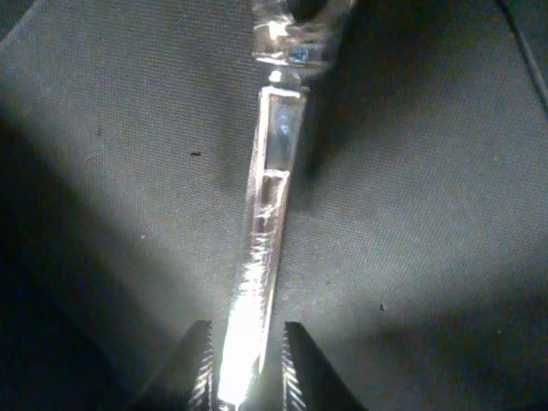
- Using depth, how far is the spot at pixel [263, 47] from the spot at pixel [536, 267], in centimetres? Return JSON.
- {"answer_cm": 9.7}
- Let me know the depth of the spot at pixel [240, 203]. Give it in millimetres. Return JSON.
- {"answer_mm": 114}
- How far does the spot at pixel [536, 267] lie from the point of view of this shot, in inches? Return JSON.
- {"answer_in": 4.3}
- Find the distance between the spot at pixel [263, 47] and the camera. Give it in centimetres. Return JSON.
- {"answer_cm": 9.2}
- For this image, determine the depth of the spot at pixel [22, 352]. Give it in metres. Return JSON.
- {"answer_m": 0.127}
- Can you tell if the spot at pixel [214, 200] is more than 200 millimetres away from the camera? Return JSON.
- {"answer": false}
